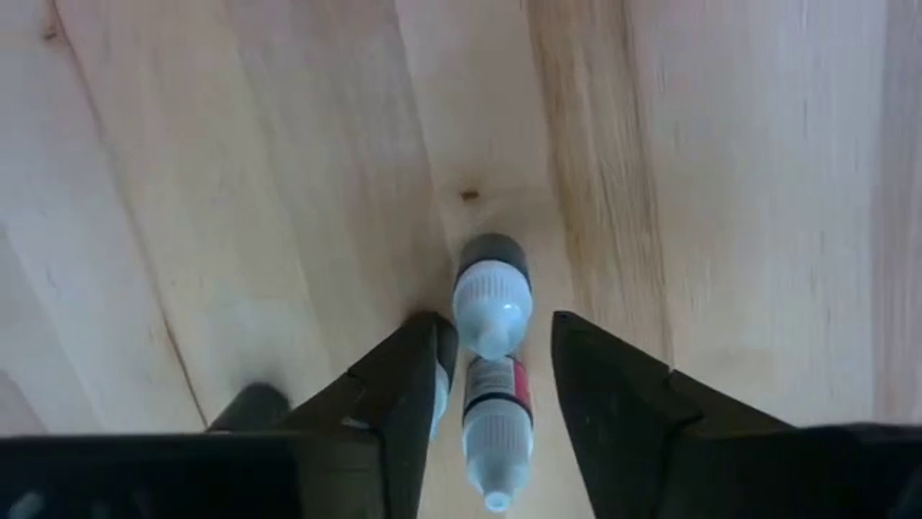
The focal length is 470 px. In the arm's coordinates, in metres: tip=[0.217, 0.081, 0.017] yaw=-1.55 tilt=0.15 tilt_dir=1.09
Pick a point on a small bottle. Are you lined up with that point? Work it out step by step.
Small bottle: at (497, 397)
Where the gripper would land: (503, 337)
Offset right in the picture: about -0.001 m
Offset up in the picture: about -0.019 m
Picture right, in the arm's axes = (cos(yaw), sin(yaw)) = (cos(-1.55), sin(-1.55)) = (0.021, -1.000)
Picture up, in the arm's axes = (-sin(yaw), cos(yaw)) = (1.000, 0.021)
Move = offset right * picture right + offset up * picture up = -0.001 * (0.021, -1.000) + (-0.019) * (1.000, 0.021) = (-0.019, 0.001) m
Goal = tip + move = (0.217, 0.081) + (-0.019, 0.001) = (0.198, 0.082) m
Distance to move = sqrt((-0.019)^2 + 0.001^2) = 0.019 m
Lined up (within 0.02 m)? 0.019 < 0.02, so yes
